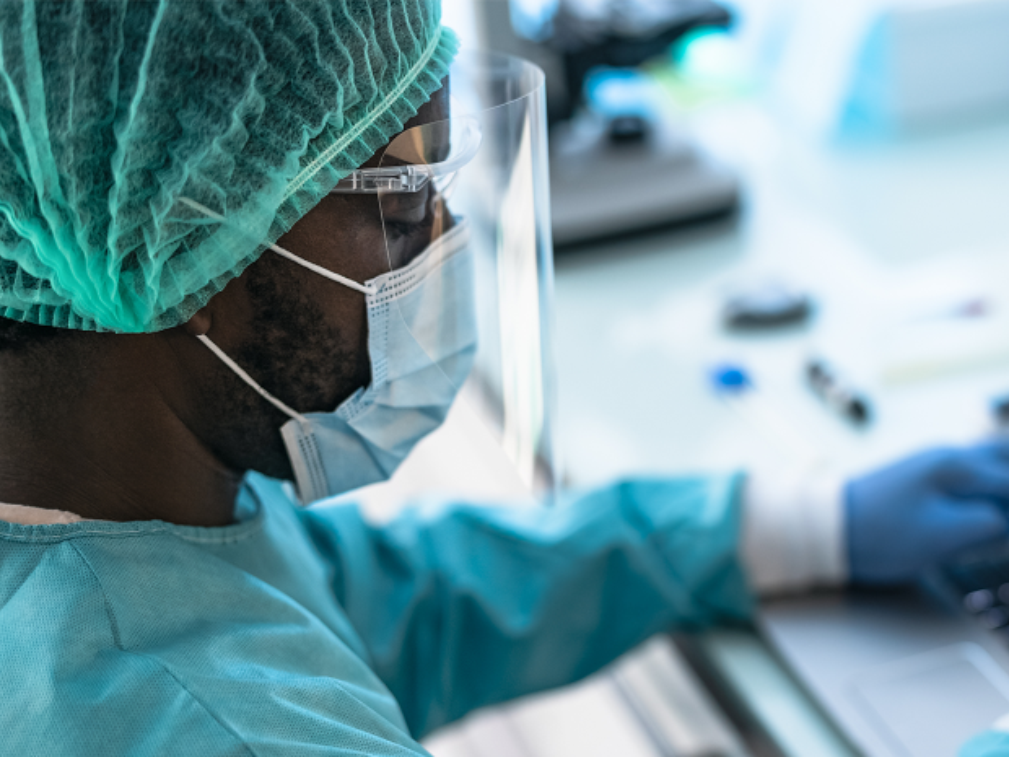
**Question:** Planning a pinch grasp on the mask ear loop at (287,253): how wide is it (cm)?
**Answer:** about 0.4 cm

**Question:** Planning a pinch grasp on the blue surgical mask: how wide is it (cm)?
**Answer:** about 16.7 cm

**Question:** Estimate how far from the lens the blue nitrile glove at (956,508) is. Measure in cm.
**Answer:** about 120.1 cm

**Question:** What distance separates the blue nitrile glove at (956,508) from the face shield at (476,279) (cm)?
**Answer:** about 35.3 cm

